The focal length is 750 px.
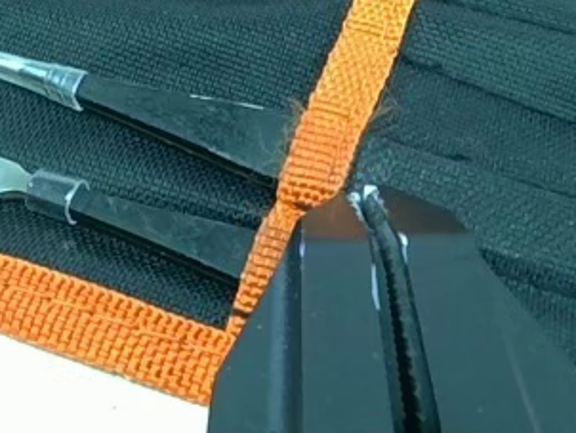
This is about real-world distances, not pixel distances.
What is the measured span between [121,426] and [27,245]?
3.0 cm

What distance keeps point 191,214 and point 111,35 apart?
0.035m

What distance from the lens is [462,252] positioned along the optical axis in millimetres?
77

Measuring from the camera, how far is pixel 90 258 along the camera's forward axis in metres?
0.106

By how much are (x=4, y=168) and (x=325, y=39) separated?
5.4 centimetres

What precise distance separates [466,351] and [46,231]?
6.6cm

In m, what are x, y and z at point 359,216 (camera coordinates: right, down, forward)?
(0.008, 0.000, 0.084)

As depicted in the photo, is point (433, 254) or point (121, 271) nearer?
point (433, 254)

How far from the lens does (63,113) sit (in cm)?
11.5

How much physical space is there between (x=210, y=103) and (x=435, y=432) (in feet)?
0.222

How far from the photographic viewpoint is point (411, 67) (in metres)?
0.119

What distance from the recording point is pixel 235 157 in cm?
10.9

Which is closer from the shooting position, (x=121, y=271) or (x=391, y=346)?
(x=391, y=346)

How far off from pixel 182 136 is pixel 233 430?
0.189 ft

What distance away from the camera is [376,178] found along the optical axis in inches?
4.21

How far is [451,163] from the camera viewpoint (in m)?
0.111

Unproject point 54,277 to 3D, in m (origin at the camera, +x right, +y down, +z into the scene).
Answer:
(-0.032, 0.008, 0.103)

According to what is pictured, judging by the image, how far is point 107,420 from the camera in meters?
0.096

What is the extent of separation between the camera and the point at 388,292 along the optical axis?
71 millimetres

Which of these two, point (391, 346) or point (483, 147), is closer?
point (391, 346)

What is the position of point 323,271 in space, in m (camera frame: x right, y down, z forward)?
(0.003, 0.005, 0.073)
